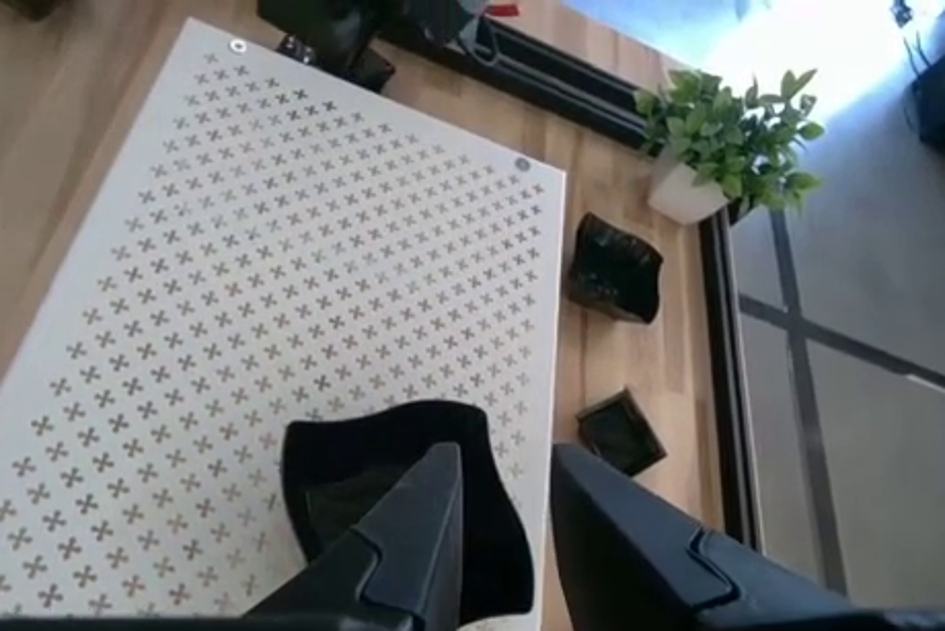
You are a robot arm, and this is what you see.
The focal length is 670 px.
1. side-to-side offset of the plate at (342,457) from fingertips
That's 55 mm left.
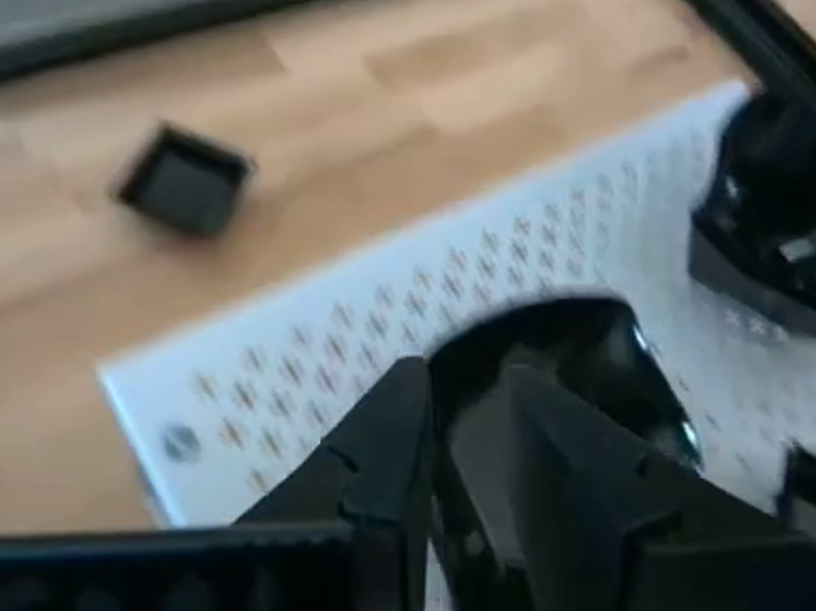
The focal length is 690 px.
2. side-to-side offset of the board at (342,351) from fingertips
That's 32 mm left.
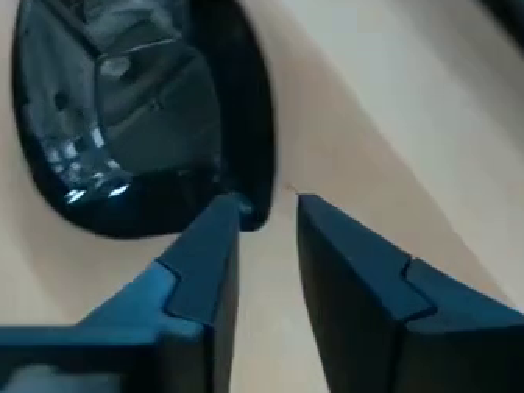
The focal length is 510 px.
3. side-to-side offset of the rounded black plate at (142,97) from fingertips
That's 39 mm left.
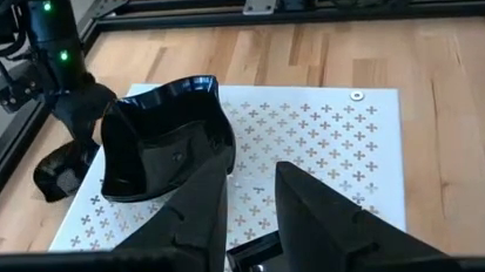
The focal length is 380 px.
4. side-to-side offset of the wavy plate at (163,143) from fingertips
That's 54 mm left.
